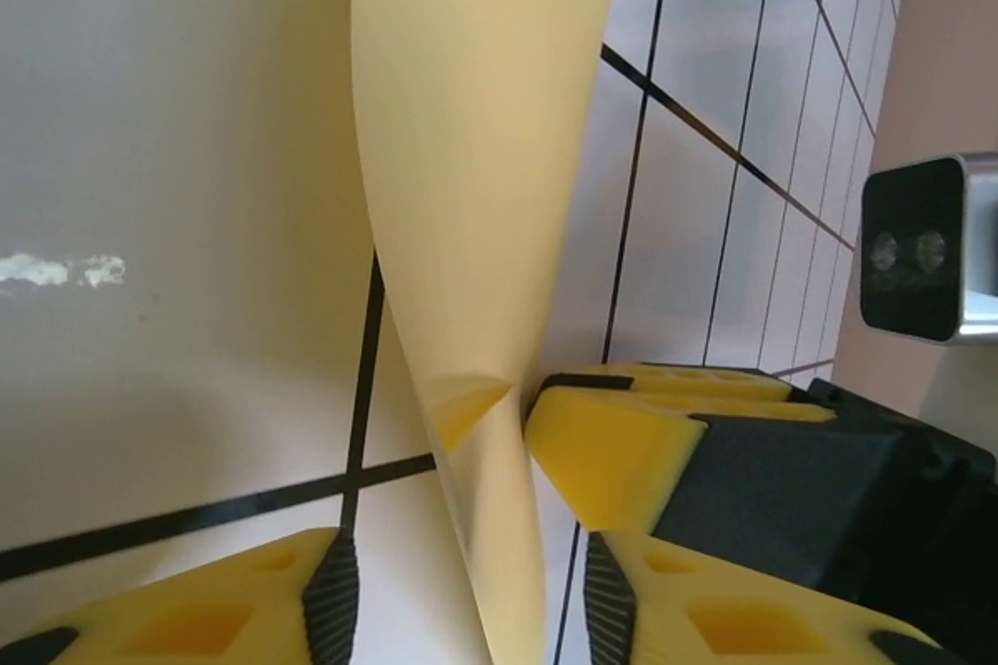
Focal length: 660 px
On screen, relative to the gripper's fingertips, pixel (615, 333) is higher.
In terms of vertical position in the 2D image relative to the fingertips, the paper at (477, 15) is further up.
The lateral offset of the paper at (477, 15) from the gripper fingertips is 0.1 cm to the right.
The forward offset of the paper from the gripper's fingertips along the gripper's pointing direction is 6.9 cm.
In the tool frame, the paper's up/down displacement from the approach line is 6.8 cm up.
